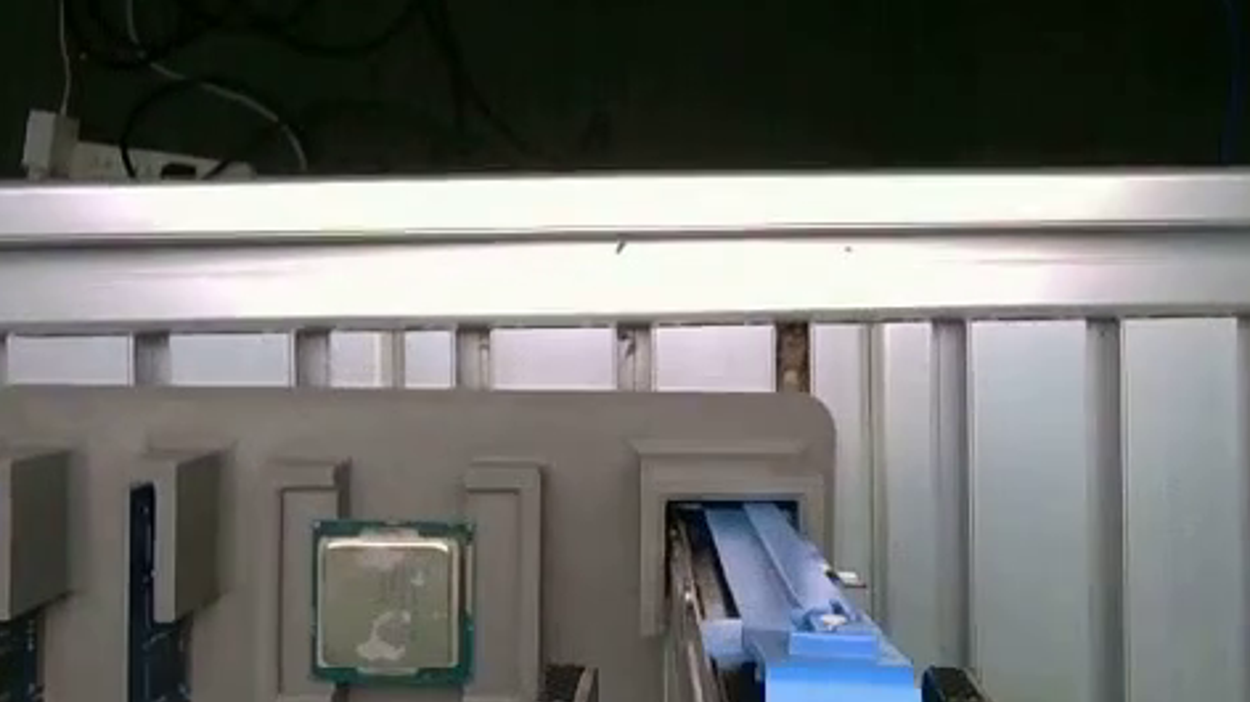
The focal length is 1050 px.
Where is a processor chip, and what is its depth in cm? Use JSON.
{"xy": [393, 623], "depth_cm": 24.0}
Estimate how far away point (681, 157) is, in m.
1.085
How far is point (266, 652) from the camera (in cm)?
24.2
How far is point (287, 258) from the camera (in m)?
0.260
